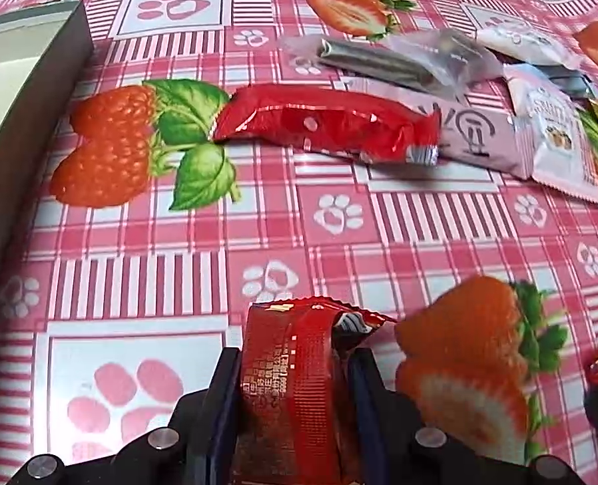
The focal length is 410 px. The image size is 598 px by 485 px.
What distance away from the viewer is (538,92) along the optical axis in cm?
18.8

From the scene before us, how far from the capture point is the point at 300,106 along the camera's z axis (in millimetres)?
157

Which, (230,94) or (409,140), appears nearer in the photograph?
(409,140)

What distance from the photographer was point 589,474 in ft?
0.38

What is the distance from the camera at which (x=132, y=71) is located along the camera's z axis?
19.1cm

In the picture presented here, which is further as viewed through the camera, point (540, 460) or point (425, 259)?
point (425, 259)

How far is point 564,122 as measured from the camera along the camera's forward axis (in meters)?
0.18

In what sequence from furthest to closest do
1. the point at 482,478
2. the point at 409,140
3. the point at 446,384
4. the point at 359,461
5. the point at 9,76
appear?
the point at 9,76, the point at 409,140, the point at 446,384, the point at 359,461, the point at 482,478

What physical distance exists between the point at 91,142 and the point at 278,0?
6.18 inches

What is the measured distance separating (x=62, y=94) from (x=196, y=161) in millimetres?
84

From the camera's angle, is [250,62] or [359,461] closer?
[359,461]

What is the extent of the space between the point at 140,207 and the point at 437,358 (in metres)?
0.12

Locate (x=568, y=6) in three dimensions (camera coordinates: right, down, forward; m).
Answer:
(0.278, -0.248, 0.303)

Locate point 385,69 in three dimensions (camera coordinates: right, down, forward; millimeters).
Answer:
(44, -89, 193)

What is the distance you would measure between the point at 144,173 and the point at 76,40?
0.310 ft

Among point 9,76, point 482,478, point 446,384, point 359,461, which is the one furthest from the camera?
point 9,76

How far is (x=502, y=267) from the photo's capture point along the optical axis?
156mm

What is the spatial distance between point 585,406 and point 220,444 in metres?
0.15

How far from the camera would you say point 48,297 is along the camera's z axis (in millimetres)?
130

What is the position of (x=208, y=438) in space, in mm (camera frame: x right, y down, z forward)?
(-19, 40, 75)

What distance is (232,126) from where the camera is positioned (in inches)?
6.46

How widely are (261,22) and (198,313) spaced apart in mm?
181

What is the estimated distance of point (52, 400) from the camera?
0.11 metres
